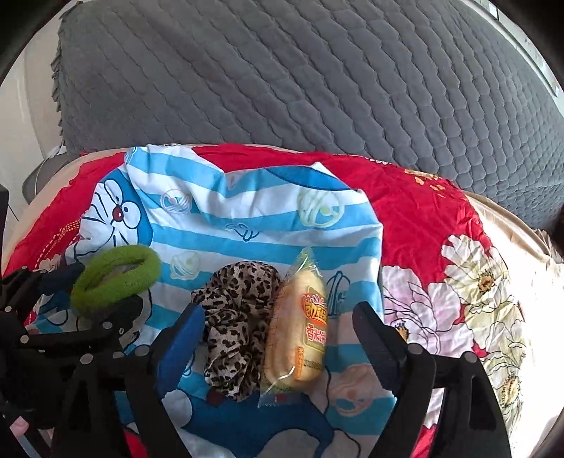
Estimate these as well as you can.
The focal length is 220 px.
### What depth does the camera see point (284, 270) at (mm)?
about 194 millimeters

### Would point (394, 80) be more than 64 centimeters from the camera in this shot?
no

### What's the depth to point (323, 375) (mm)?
about 125 millimeters

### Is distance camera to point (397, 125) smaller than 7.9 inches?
no

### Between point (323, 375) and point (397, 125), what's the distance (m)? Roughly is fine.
about 0.45 meters

